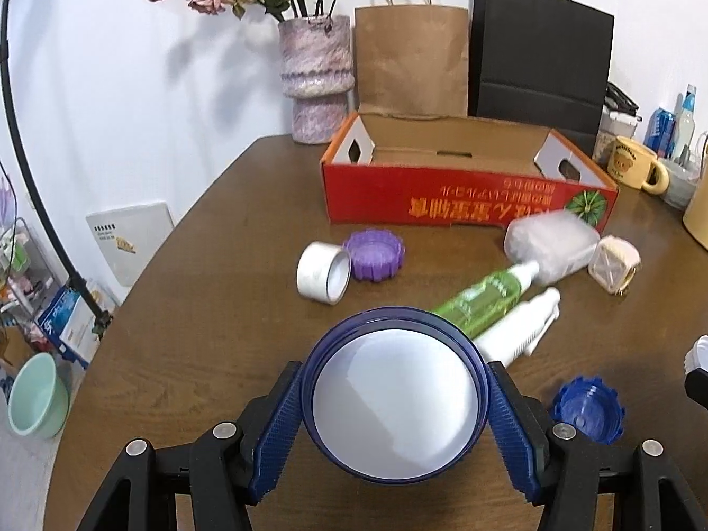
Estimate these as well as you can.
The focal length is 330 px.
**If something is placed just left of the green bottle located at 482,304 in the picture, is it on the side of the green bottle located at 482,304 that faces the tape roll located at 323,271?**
yes

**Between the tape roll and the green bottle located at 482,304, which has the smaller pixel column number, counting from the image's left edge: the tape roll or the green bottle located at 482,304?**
the tape roll

